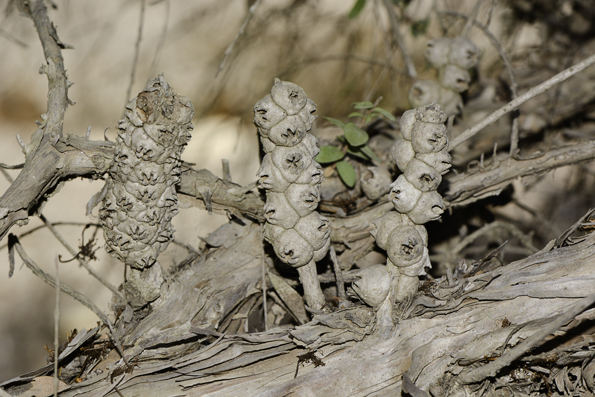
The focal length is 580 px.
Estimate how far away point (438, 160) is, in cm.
14.9
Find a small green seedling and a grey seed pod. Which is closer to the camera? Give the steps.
Small green seedling: pixel (353, 140), depth ≈ 19.8 cm
Grey seed pod: pixel (146, 174), depth ≈ 14.8 cm
Compare the depths: 14.8 < 19.8
Answer: grey seed pod
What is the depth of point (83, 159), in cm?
15.8
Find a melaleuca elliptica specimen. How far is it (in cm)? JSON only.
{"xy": [293, 184], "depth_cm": 15.0}
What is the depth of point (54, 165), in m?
0.154
